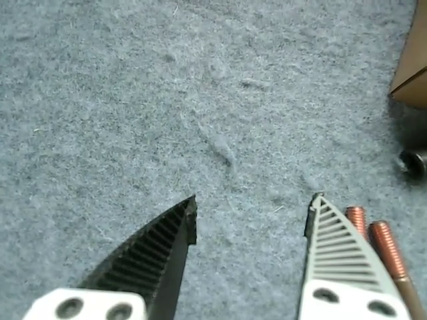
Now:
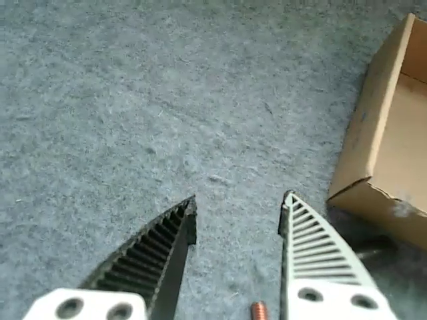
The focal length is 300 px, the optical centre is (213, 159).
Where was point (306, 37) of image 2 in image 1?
out of view
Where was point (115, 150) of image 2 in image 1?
[131, 62]
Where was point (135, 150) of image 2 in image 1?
[153, 59]
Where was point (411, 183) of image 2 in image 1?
out of view
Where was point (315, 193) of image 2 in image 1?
[374, 87]
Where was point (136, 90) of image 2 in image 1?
out of view
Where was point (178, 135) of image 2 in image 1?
[200, 35]
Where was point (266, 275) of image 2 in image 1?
[314, 185]
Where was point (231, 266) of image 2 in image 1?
[273, 178]
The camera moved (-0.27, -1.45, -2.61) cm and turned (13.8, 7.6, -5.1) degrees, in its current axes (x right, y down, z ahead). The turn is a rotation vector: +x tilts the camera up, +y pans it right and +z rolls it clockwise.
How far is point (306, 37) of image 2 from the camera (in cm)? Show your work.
Same point in image 1: out of view, so can't triangulate
Estimated depth ≈ 28.5 cm
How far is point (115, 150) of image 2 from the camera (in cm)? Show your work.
Same point in image 1: (131, 62)
Lens distortion: small
With the camera's turn undone = (131, 62) rotated by (-13.8, -7.6, 5.1) degrees = (98, 126)
Parallax in y = 126 − 150 = -24 px
Pixels from centre = 126 − 159 = -33 px
Depth = (focal length × move down − pixels from centre × move ahead) / parallax = (300 × (-1.45) − (-33) × (-2.61)) / (-24) = (-435 − 86.13) / (-24) = -521.13 / (-24) = 21.7 cm
